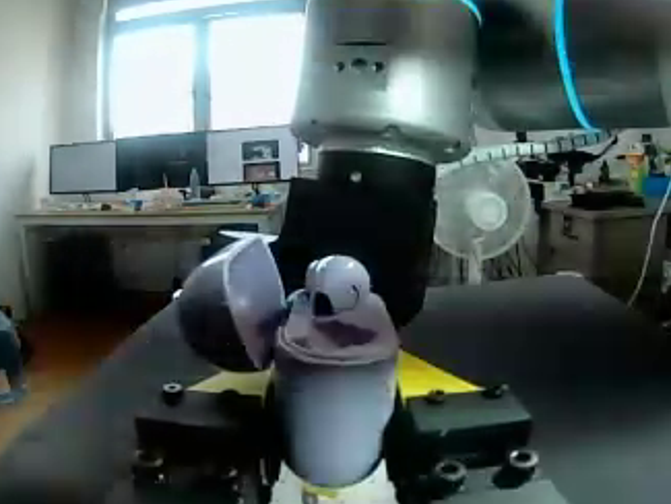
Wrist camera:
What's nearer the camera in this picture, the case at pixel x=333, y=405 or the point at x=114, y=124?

The case at pixel x=333, y=405

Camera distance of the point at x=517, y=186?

45.5 inches

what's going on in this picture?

a gripper is holding an open, pale purple earbud case with a white earbud sticking out of it, with a robot arm, a fan and a desk with monitors behind.

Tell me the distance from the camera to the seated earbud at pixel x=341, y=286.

3.8 inches

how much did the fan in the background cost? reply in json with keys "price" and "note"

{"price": null, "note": "can't tell what the fan cost from a photo"}

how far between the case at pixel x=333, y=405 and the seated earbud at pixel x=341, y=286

1.0 inches

